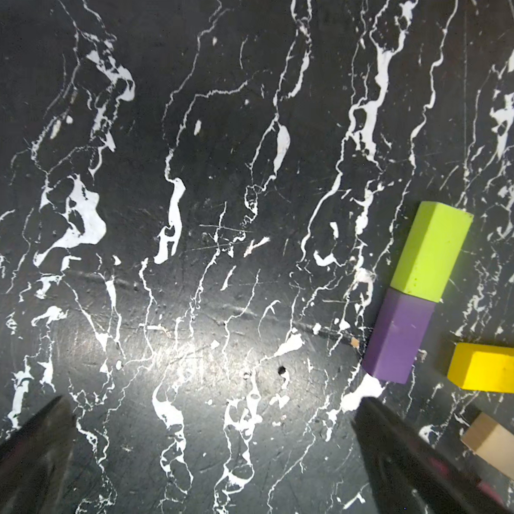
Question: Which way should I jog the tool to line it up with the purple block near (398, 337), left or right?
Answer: right

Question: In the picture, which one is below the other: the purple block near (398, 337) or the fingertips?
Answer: the fingertips

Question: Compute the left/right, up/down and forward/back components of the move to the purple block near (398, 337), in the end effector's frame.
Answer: 12.6 cm right; 5.4 cm down; 9.3 cm forward

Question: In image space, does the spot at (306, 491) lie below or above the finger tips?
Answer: below

